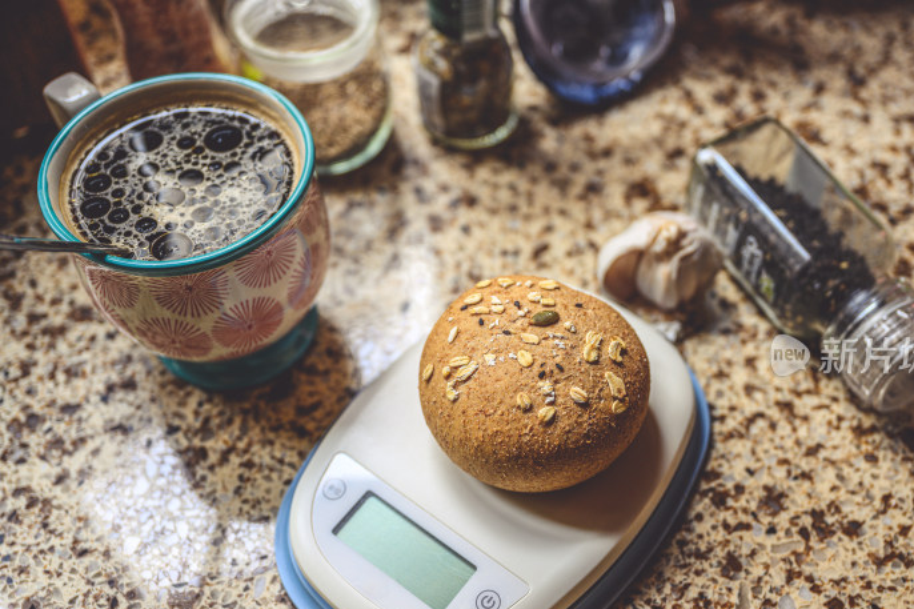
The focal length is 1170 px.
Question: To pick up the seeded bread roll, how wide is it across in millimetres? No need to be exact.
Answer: 84 mm

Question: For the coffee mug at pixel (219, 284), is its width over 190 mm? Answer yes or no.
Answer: no

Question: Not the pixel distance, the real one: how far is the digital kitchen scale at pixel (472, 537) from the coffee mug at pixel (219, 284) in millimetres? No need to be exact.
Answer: 131 mm

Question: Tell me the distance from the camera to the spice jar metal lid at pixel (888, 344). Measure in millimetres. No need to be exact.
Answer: 479 mm

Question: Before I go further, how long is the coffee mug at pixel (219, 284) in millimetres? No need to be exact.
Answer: 135 mm

